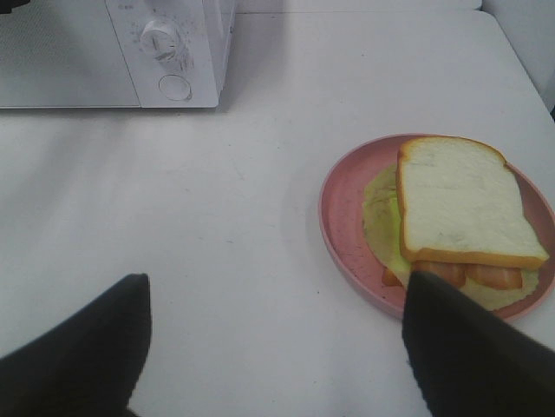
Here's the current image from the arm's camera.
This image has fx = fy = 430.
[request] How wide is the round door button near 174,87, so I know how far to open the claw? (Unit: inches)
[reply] The round door button near 174,87 measures 1.4 in across.
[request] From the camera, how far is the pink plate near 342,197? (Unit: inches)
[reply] The pink plate near 342,197 lies at roughly 17.4 in from the camera.
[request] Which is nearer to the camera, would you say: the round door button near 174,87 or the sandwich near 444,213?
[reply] The nearer to the camera, of the round door button near 174,87 and the sandwich near 444,213, is the sandwich.
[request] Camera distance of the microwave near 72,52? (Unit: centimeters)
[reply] The microwave near 72,52 appears at a camera distance of 46.4 cm.
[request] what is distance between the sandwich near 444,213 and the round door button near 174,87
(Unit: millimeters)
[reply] The sandwich near 444,213 and the round door button near 174,87 sit about 318 mm from each other.
